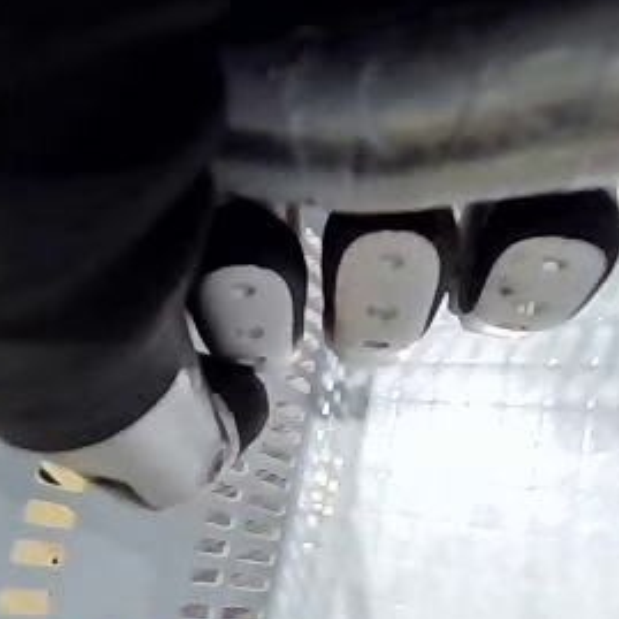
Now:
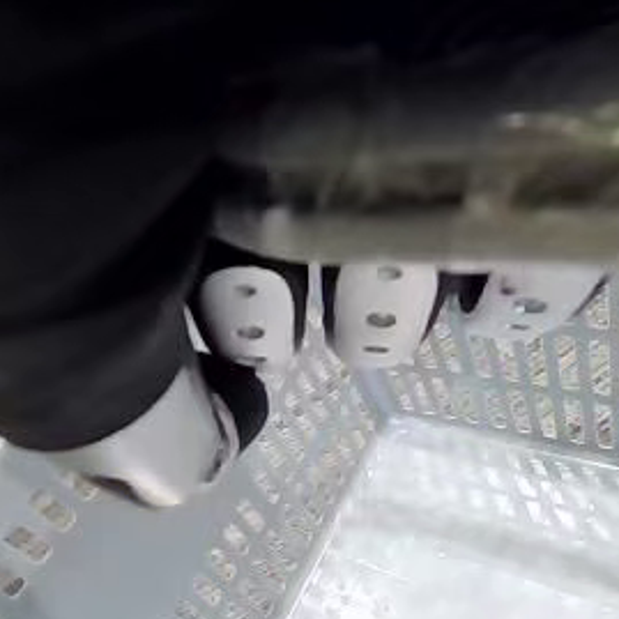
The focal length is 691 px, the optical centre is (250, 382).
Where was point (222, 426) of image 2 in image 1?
on the gripper
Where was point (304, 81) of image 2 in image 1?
moved
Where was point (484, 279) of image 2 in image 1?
on the gripper
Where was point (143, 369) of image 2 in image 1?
on the gripper
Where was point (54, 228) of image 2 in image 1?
on the gripper
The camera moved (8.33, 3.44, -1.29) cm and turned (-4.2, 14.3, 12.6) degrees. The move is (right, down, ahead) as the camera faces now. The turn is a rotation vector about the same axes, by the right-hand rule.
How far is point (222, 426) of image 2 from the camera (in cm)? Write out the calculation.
In image 1: it moves with the camera, so can't triangulate
Depth by eye ≈ 10.6 cm
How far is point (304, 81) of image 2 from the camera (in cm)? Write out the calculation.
In image 1: it moved, so can't triangulate
Depth by eye ≈ 6.3 cm
